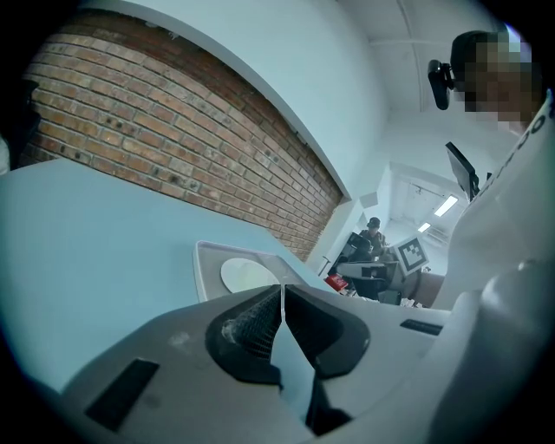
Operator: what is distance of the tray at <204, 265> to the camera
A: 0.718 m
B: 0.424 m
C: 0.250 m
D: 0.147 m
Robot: C
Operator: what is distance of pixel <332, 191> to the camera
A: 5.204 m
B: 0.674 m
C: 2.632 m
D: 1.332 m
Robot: D
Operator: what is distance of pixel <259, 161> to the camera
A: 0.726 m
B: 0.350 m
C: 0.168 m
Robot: A
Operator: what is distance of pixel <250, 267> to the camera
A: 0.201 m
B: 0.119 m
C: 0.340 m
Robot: C
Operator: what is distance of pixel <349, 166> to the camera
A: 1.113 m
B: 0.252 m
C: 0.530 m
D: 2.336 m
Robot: A
